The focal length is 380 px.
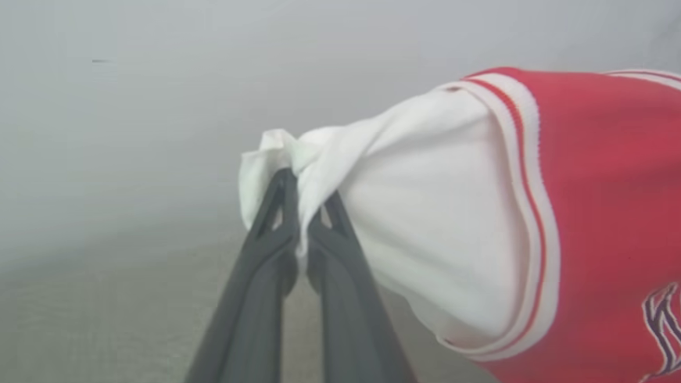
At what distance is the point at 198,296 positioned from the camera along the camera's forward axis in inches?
13.33

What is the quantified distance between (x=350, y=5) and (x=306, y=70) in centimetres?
8.6

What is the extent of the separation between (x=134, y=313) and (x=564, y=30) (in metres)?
0.58

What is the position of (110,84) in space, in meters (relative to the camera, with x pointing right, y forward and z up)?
(-0.243, 0.375, 0.112)

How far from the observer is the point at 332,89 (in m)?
0.45

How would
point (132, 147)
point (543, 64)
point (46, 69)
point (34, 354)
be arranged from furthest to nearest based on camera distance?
1. point (543, 64)
2. point (132, 147)
3. point (46, 69)
4. point (34, 354)

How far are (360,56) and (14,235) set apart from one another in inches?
19.56

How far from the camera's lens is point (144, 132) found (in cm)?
42.1

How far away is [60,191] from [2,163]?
68 mm

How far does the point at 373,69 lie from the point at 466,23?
123mm

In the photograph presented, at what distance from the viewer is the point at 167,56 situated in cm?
37.3

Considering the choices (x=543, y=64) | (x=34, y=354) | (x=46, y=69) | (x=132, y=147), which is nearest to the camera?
(x=34, y=354)

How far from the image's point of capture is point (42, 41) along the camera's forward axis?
1.085ft

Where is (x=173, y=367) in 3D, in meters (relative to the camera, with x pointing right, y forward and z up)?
(-0.126, 0.291, -0.133)

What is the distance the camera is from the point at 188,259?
0.37 meters

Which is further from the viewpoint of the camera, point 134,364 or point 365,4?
point 365,4

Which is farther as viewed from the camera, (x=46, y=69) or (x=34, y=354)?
(x=46, y=69)

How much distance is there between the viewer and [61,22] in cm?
32.5

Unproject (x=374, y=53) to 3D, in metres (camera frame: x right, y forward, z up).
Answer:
(0.039, 0.436, 0.161)

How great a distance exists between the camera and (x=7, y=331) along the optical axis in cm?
30.1

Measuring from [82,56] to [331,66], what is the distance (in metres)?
0.26

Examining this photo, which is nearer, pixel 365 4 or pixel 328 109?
pixel 365 4

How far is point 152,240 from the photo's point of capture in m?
0.53
